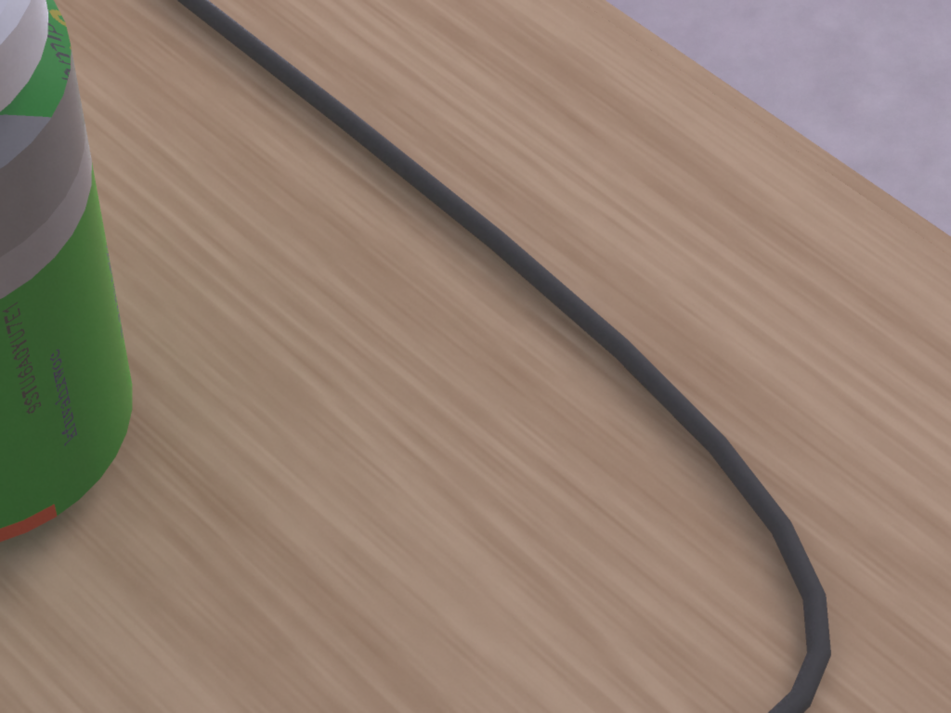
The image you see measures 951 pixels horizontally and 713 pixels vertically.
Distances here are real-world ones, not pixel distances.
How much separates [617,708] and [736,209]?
114 mm

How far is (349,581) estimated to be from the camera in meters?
0.423

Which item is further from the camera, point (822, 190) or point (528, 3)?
point (528, 3)

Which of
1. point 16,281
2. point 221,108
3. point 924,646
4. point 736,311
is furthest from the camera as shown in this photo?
point 221,108

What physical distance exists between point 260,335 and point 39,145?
0.096 m

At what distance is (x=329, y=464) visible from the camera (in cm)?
43.9

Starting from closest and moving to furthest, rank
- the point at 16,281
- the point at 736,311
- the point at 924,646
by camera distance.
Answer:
the point at 16,281, the point at 924,646, the point at 736,311

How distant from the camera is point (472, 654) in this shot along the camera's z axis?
413 mm

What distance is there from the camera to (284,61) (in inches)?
19.64

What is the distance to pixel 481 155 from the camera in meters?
0.487

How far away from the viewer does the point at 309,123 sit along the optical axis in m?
0.493

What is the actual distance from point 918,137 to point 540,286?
89.18 inches

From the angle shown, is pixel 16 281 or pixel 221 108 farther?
pixel 221 108

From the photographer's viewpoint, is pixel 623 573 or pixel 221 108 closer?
pixel 623 573

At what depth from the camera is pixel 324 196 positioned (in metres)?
0.480

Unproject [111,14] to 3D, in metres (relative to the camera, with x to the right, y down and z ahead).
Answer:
(-0.075, -0.070, 0.514)

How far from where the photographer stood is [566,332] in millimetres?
458

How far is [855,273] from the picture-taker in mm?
466

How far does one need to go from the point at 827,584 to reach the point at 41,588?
13.2 centimetres

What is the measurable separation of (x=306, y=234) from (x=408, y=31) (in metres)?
0.059

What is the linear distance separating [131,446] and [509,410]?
0.067 metres

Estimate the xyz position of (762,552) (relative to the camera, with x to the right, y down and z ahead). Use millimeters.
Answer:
(49, 33, 426)

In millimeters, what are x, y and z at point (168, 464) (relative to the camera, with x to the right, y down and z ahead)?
(-54, 19, 439)
